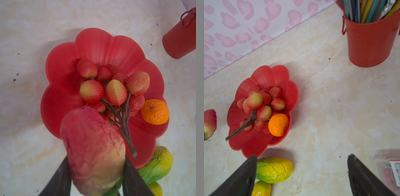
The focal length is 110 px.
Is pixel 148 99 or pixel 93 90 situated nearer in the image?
pixel 93 90

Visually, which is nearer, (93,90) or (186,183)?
(93,90)

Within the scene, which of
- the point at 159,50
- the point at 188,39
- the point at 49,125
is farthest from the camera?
the point at 159,50

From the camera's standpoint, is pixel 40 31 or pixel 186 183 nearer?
pixel 40 31

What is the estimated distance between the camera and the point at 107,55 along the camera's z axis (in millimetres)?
254

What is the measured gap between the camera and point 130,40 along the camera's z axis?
0.247 metres

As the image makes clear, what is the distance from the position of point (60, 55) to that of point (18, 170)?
0.189m

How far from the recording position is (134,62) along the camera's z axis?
25.9 cm

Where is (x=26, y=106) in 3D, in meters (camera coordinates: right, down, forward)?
(-0.130, 0.015, 0.197)

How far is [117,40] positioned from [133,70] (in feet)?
0.242

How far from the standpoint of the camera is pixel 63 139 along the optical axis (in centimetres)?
8.6

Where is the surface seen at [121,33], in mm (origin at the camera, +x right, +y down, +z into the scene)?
(65, -172, 315)

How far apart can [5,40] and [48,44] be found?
78 millimetres

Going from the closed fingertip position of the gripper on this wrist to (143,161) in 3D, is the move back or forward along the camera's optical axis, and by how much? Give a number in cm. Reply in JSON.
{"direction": "forward", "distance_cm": 9.6}

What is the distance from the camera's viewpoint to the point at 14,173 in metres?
0.171

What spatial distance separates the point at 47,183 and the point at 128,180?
1.97 inches

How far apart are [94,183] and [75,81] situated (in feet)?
0.598

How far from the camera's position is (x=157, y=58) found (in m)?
0.339

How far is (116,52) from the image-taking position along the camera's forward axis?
0.253 m

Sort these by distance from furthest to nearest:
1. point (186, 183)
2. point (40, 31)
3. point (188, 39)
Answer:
point (188, 39) > point (186, 183) > point (40, 31)

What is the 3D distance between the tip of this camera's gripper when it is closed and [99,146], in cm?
2.6

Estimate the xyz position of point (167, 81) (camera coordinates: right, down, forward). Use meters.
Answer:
(0.205, -0.047, 0.329)

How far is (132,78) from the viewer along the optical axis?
175 millimetres

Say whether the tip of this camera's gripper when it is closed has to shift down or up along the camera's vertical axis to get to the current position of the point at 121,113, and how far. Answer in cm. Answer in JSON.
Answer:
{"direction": "up", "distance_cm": 2.5}

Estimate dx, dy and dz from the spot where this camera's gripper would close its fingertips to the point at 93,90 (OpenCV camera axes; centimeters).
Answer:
(-0.5, -6.2, 7.6)

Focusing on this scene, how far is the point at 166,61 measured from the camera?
0.349m

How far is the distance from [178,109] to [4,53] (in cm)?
43.7
